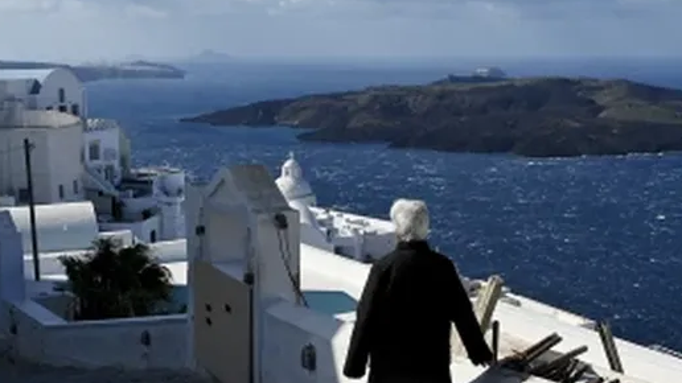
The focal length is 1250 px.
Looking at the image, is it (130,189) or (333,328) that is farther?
(130,189)

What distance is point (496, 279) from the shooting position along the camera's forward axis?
801 centimetres

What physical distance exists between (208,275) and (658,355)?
23.8ft

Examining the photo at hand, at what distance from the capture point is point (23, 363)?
16201 millimetres

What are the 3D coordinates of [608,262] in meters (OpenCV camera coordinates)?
(13.37, 3.54, 62.56)

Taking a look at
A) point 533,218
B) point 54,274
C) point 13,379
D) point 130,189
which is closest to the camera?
point 13,379

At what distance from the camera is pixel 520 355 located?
7.40 metres

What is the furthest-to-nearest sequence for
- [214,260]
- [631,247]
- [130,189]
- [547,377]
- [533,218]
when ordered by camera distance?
[533,218]
[631,247]
[130,189]
[214,260]
[547,377]

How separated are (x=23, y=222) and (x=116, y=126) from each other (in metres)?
28.2

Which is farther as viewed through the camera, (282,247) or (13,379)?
(13,379)

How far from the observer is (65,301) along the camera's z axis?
18.4 meters

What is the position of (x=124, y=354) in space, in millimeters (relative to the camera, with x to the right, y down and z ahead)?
(-2673, 2019, 15494)

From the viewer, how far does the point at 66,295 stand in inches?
731

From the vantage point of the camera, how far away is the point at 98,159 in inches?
2138

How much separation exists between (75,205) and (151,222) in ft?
55.7

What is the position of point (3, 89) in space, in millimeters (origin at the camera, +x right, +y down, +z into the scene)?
(-14839, -4497, 55299)

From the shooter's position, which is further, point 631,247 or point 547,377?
point 631,247

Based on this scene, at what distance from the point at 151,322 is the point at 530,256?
50.2 metres

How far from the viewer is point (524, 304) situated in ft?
109

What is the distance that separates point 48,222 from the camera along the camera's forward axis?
95.1ft

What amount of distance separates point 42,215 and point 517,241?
43.7 metres

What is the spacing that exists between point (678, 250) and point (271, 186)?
58.0 metres

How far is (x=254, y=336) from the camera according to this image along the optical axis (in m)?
10.9
